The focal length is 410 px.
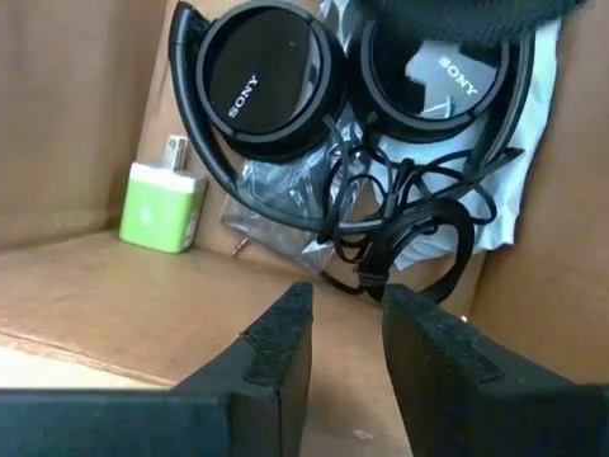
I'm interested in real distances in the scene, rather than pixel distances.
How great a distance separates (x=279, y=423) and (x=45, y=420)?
0.031m

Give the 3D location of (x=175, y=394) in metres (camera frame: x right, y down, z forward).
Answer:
(-0.011, 0.014, 0.036)

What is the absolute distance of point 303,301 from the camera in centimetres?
9.2

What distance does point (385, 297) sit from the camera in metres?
0.098

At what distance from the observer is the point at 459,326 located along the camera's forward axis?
0.254 feet

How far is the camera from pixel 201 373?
62 millimetres

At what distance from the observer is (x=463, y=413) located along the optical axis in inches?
2.42

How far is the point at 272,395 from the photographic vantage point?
0.055 meters

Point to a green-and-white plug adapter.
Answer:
[163,206]

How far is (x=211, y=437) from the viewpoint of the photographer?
3.7 cm

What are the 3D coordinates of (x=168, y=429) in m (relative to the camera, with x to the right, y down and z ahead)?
(-0.012, 0.018, 0.036)

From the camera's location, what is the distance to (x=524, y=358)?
65 mm
